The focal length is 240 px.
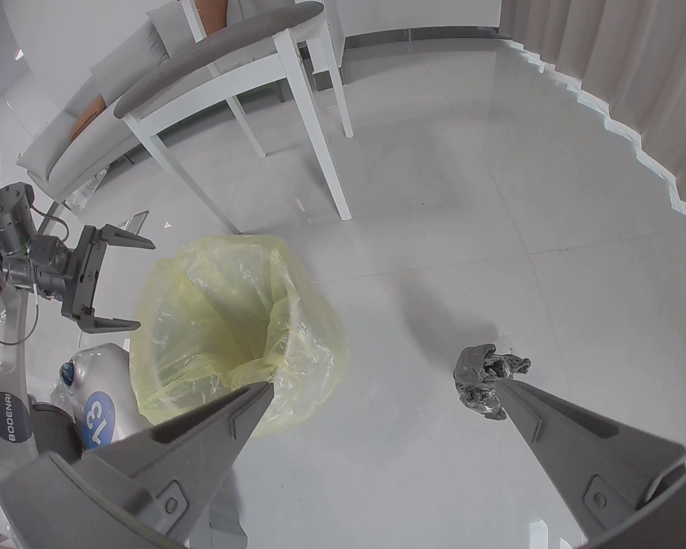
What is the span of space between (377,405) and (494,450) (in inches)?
8.68

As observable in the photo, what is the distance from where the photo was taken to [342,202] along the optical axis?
1.802 feet

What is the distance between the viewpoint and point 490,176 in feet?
1.792

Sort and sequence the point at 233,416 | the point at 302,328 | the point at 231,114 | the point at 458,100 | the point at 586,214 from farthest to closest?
the point at 231,114 > the point at 458,100 > the point at 586,214 > the point at 302,328 > the point at 233,416

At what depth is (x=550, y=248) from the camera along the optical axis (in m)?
0.419

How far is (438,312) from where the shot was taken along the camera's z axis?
1.449 ft

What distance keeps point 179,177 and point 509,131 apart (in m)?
0.954

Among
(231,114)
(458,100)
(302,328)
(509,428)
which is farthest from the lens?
(231,114)

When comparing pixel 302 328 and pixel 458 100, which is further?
pixel 458 100

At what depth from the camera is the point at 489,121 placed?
0.648 meters

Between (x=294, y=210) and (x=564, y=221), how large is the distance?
710 mm

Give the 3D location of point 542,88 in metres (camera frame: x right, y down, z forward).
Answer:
(0.880, -0.856, 0.689)

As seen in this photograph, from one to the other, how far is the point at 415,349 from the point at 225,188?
2.671ft

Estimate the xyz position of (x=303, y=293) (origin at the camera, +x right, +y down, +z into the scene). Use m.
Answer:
(-0.043, 0.020, 0.261)

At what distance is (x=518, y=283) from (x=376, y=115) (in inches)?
29.91

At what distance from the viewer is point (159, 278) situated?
305mm

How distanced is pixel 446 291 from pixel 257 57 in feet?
1.701

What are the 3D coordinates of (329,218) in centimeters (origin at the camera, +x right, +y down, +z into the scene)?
(-3.7, -14.2, 61.6)

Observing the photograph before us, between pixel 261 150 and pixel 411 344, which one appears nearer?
pixel 411 344

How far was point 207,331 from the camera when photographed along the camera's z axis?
32.8 centimetres

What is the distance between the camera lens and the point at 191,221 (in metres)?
0.792

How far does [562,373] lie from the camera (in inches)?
12.41

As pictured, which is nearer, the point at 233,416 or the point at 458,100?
the point at 233,416
